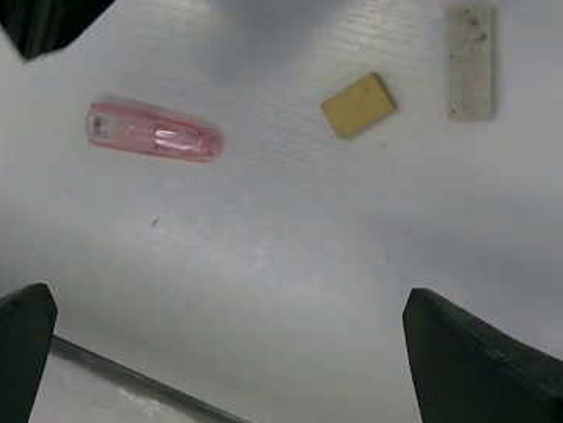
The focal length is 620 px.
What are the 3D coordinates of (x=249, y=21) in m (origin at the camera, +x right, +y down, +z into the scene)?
(-0.018, -0.104, 0.339)

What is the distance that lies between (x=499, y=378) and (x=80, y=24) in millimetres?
214

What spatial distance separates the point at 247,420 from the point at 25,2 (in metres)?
0.287

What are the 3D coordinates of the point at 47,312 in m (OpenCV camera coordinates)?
(-0.057, 0.025, 0.148)

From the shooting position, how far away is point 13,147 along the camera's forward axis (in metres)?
0.407

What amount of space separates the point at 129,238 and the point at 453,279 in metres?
0.200

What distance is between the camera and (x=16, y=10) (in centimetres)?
21.3

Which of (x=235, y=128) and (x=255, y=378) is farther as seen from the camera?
(x=255, y=378)

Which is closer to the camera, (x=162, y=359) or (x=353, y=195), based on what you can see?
(x=353, y=195)

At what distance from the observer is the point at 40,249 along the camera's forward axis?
419 millimetres

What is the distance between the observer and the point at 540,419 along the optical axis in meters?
0.082

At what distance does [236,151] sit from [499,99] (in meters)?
0.143

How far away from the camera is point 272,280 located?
0.367 meters

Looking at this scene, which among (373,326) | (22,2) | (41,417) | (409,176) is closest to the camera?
(22,2)

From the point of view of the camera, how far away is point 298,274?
361 millimetres

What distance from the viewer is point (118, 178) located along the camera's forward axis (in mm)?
387

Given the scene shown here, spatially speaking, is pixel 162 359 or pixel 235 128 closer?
pixel 235 128

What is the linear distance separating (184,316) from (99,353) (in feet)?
0.253

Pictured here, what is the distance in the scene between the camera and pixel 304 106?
0.339 metres

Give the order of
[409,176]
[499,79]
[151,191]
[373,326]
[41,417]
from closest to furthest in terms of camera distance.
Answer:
1. [499,79]
2. [409,176]
3. [373,326]
4. [151,191]
5. [41,417]

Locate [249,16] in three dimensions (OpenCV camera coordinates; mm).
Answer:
(-18, -107, 339)

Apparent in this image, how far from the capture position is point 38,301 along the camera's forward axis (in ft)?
0.458

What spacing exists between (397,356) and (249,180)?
0.131 metres
